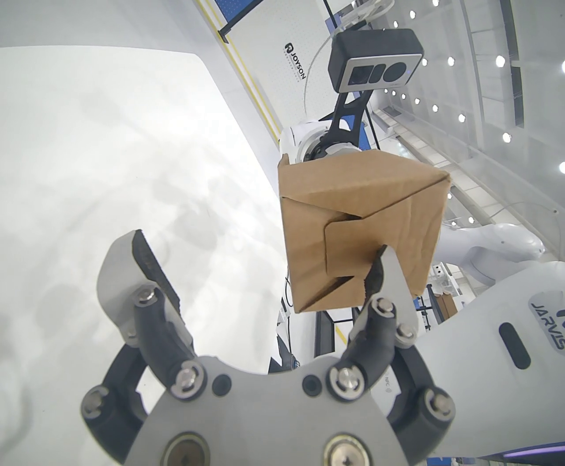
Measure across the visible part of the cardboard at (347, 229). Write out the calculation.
True span ≈ 8.2 cm
Opposite edges: (284, 233), (440, 225)
Span in the image = √((440 − 284)² + (233 − 225)²) = 156 px
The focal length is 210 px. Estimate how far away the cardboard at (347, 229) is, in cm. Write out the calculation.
Depth = focal length × true span / span in the image = 210 × 8.2 / 156 = 11.0 cm
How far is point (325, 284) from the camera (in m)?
0.129
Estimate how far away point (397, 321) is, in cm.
8.3
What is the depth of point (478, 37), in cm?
296.6
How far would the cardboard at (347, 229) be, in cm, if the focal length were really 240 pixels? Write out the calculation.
Depth = focal length × true span / span in the image = 240 × 8.2 / 156 = 12.6 cm
